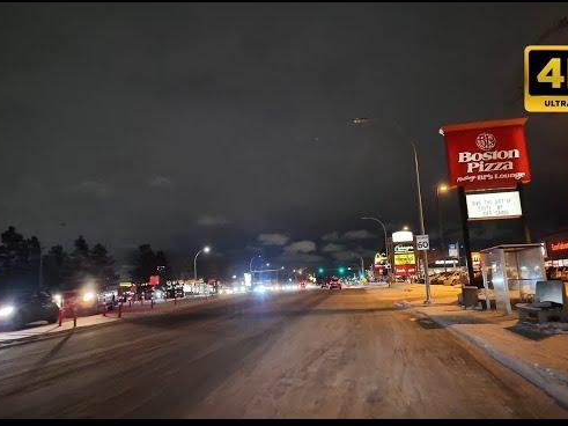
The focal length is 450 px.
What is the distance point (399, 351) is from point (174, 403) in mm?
6347

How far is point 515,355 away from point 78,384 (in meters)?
8.66

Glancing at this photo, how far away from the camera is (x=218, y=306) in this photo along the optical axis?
38.3 meters

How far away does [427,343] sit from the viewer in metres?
12.4

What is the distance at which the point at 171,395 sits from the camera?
731 cm

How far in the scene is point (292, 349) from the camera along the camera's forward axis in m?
11.9

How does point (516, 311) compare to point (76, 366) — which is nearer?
point (76, 366)

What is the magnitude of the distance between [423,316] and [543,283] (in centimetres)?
650

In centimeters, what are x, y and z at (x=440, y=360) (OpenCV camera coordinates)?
(338, 320, 982)

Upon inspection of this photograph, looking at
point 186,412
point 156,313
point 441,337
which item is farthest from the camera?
point 156,313

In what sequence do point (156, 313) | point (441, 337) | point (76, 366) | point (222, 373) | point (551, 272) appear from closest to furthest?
point (222, 373)
point (76, 366)
point (441, 337)
point (156, 313)
point (551, 272)

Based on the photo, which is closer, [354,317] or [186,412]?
[186,412]

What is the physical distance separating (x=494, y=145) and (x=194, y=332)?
1860 cm

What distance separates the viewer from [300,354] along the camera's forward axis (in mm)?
10934

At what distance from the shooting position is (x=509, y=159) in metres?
24.6

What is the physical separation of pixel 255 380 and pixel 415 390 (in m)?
2.80

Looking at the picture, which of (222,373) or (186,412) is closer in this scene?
(186,412)

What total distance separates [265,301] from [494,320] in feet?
94.9

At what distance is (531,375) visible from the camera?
25.5 feet

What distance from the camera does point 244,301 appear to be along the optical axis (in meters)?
45.0

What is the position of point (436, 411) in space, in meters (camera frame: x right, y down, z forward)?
(2.05, 2.67, 6.10)

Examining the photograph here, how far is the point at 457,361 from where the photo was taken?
9.64 meters

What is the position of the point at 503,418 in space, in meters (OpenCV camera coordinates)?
(2.79, 2.61, 5.77)
